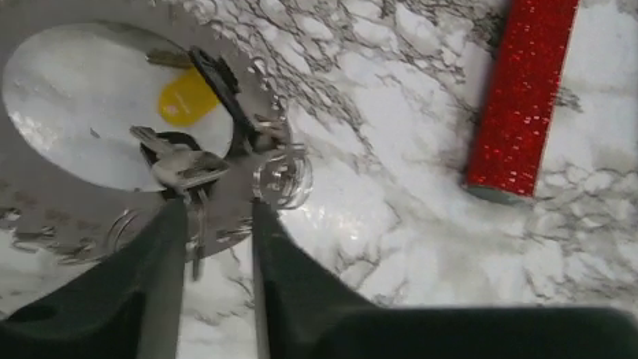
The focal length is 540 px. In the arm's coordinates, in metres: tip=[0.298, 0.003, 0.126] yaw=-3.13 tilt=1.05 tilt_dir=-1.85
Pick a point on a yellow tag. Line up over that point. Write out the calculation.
Yellow tag: pixel (188, 97)
Where the gripper would land: (132, 209)
Offset right in the picture ≈ 0.030 m
Offset up in the picture ≈ 0.053 m
Picture right, in the arm's axes = (cos(yaw), sin(yaw)) = (cos(-3.13), sin(-3.13)) = (-1.000, -0.012)
Picture up, in the arm's axes = (-sin(yaw), cos(yaw)) = (0.012, -1.000)
Move = offset right × picture right + offset up × picture up = 0.030 × (-1.000, -0.012) + 0.053 × (0.012, -1.000) = (-0.029, -0.053) m
New position = tip + move = (0.298, 0.003) + (-0.029, -0.053) = (0.269, -0.050) m
Distance to move = √((-0.029)² + (-0.053)²) = 0.060 m
Lined up before the move (within 0.02 m)? 0.060 ≥ 0.02, so no
